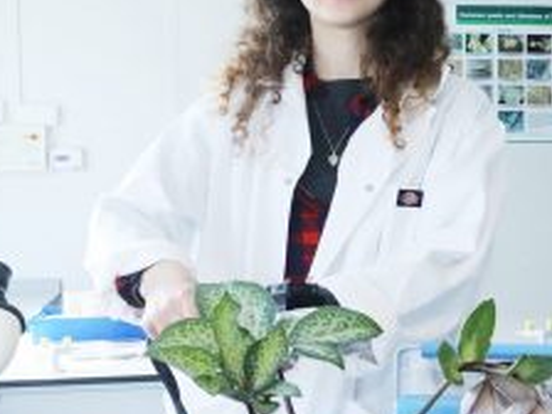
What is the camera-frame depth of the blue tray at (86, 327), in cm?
289.8
